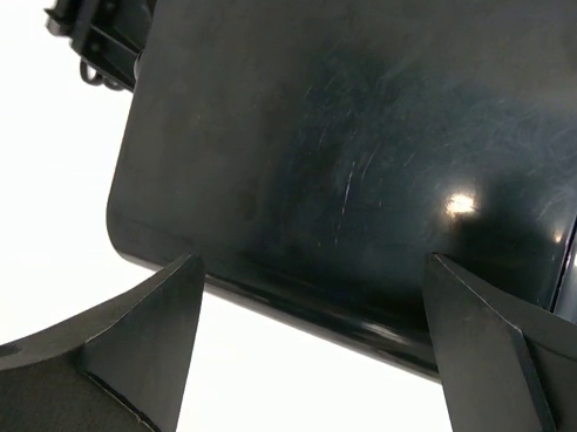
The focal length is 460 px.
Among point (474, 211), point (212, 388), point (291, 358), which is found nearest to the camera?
point (474, 211)

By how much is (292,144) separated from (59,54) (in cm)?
41.2

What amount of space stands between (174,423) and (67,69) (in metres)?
0.448

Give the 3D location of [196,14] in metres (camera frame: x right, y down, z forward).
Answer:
(-0.038, -0.083, 0.189)

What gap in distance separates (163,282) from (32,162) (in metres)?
0.442

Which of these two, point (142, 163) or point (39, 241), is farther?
point (39, 241)

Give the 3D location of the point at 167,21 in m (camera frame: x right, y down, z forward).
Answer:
(-0.051, -0.083, 0.196)

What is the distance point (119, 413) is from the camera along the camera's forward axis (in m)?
0.088

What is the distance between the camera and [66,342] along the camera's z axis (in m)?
0.082

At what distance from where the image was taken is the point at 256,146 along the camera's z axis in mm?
176

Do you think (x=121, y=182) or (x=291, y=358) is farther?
(x=291, y=358)

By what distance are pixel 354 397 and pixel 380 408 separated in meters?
0.020

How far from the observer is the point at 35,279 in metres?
0.480

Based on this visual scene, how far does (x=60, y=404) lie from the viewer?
0.068 metres

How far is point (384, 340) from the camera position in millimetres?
162

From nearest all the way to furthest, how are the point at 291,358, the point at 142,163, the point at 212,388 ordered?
the point at 142,163, the point at 291,358, the point at 212,388

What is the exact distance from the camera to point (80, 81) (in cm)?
46.5

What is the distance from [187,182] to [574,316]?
14.6 centimetres

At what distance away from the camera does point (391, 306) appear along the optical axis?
0.156m

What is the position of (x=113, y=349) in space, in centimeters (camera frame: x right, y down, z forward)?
(-3.1, 2.4, 8.5)

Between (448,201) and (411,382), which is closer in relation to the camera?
(448,201)

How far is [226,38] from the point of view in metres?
0.183

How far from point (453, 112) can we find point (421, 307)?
65 millimetres
